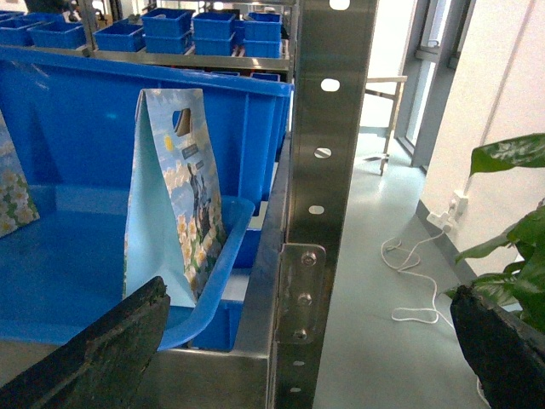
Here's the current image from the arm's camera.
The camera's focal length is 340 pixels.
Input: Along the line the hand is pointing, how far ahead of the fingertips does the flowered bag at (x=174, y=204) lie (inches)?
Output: 4.7 in more.
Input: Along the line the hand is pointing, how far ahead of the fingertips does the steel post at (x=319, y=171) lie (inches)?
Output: 6.6 in more.
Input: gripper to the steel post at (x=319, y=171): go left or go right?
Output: That's right.
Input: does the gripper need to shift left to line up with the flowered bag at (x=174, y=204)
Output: Yes.
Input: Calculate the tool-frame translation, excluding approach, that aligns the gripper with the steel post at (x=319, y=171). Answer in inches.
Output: In the end effector's frame, pointing the fingers straight at the steel post at (x=319, y=171) calls for a shift of 0.8 in to the right and 1.4 in down.
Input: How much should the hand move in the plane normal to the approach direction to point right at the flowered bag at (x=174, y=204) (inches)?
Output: Shift 3.1 in to the left and 1.6 in down.
